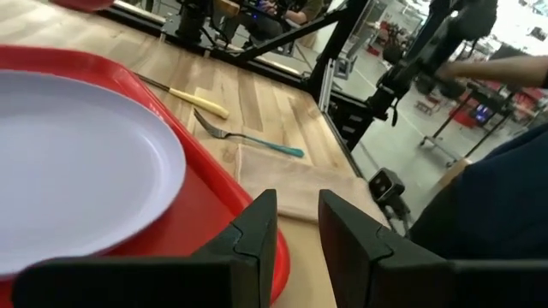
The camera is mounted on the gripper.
Operator: Along the image's horizontal axis, which side of the jaws does the tray at <211, 193> fall on? Return JSON.
Robot: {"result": "left"}
Operator: does moving the tray at <211, 193> to the blue handle at <292, 151> mean bringing it closer to the camera or farther from the camera? Return JSON.
Robot: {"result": "farther"}
